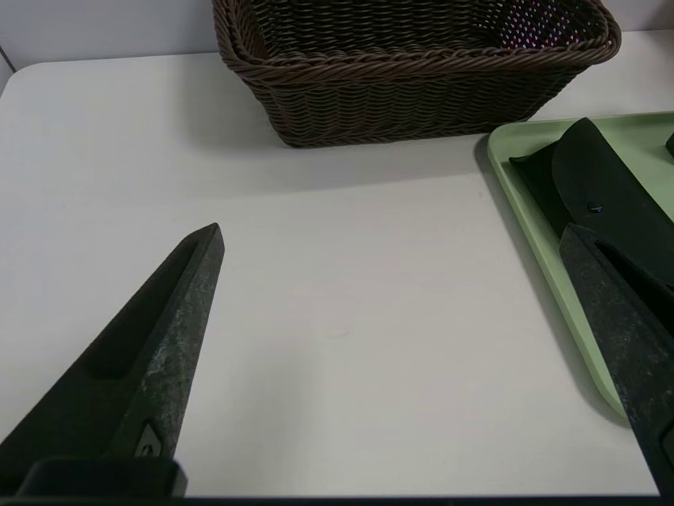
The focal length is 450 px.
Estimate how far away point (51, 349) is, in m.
0.280
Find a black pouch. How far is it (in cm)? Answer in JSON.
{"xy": [587, 192], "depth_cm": 32.6}
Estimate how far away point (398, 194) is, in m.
0.363
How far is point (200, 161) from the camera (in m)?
0.377
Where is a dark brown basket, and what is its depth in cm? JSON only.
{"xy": [366, 71], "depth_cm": 29.6}
